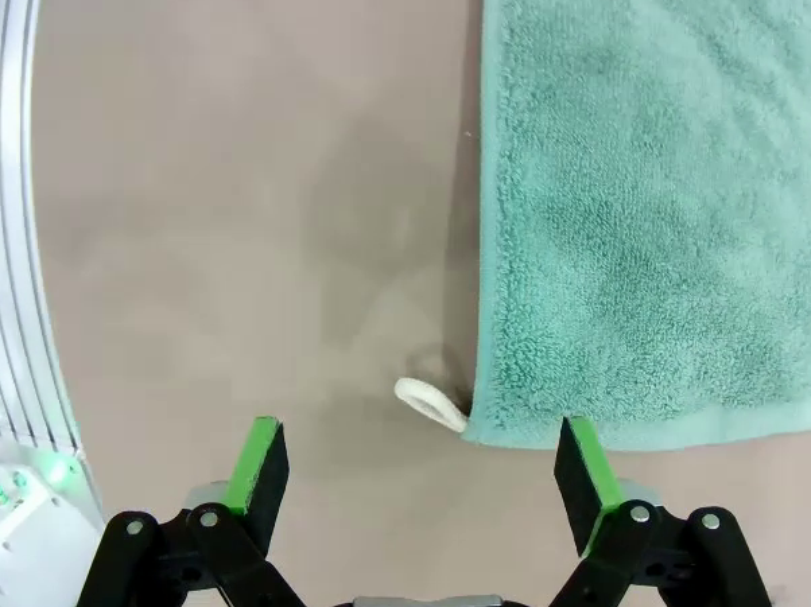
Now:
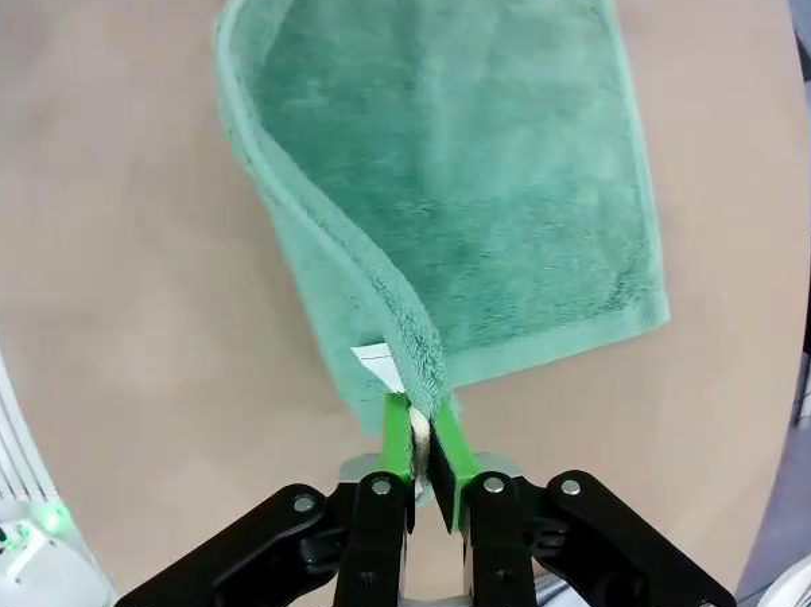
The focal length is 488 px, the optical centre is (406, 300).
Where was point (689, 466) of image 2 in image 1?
out of view
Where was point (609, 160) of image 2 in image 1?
out of view
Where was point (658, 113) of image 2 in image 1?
out of view
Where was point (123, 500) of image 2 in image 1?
hidden
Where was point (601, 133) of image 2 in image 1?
out of view
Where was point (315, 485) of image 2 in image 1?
hidden
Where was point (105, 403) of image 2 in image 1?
[214, 370]
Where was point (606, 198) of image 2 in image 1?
out of view
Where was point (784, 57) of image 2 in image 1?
out of view
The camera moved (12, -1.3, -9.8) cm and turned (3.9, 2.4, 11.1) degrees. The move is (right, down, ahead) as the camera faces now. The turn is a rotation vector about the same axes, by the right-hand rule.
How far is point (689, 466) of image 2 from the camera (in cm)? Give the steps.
Match in image 1: out of view, so can't triangulate
Estimated depth ≈ 31.5 cm
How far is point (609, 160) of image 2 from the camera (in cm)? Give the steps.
Match in image 1: out of view, so can't triangulate
Estimated depth ≈ 25.3 cm
